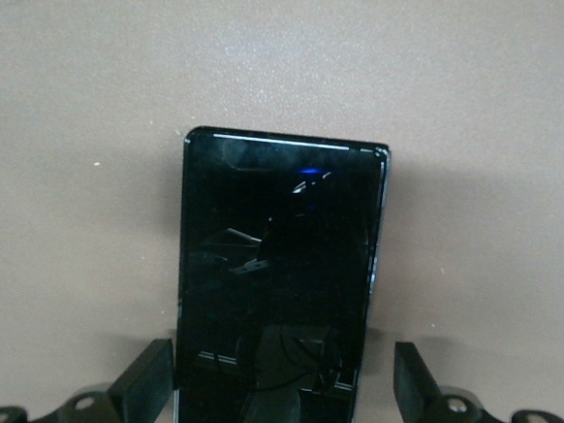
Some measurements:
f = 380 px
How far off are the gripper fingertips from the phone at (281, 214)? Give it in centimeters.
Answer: The phone at (281, 214) is 6.8 centimeters away.
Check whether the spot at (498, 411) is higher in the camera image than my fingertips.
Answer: No.
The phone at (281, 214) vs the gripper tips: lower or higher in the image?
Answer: The phone at (281, 214) is higher in the image.
